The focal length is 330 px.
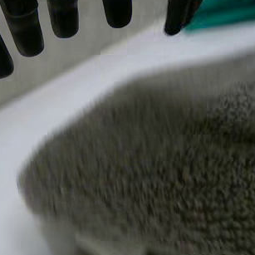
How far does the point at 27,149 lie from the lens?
36.1 centimetres

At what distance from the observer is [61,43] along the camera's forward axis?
70.8cm

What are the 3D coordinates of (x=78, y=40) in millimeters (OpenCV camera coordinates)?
(-107, -191, 731)

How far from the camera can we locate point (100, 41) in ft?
2.513

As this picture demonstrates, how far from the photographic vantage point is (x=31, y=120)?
1.527 ft

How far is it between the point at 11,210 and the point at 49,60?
490 millimetres

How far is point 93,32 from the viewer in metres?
0.751

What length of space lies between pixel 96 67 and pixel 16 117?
0.608 ft

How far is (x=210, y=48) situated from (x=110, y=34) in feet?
1.302

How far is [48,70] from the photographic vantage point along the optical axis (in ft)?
2.283

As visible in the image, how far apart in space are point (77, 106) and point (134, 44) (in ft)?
0.963

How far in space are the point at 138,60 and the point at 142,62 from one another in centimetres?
2.6

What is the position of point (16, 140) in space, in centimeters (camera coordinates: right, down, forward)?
(-13.9, 1.6, 41.0)

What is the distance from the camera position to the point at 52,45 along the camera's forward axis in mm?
695

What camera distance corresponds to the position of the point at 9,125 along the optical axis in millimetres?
492

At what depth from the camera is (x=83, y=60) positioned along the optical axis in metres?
0.742

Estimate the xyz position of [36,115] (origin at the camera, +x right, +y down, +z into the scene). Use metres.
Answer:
(-0.131, -0.016, 0.477)
